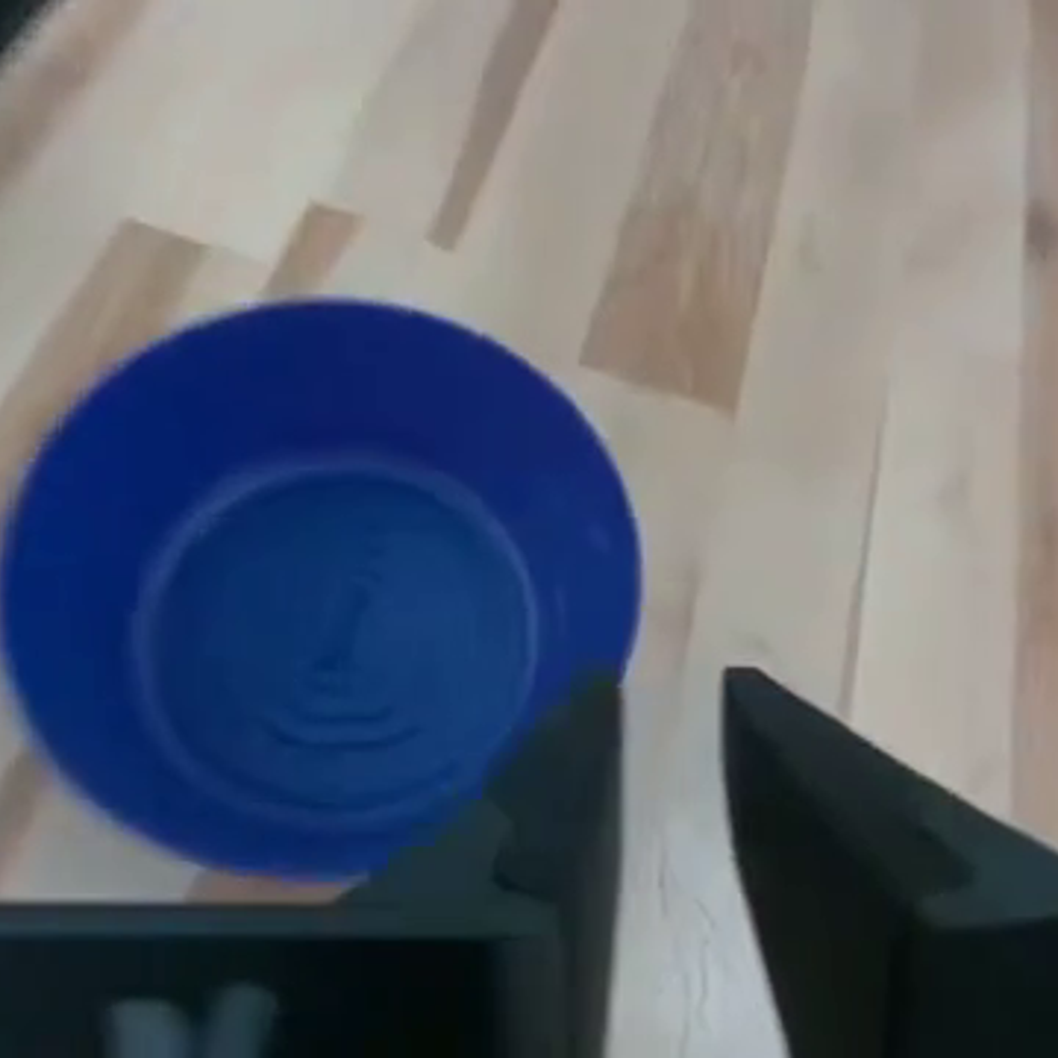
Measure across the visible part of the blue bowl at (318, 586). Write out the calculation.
Actual span ≈ 11.8 cm
Edges: (68, 778), (539, 375)
Apparent span = √((539 - 68)² + (778 - 375)²) = 620 px
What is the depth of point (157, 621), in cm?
21.2
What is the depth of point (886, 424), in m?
0.281
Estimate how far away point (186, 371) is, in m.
0.198
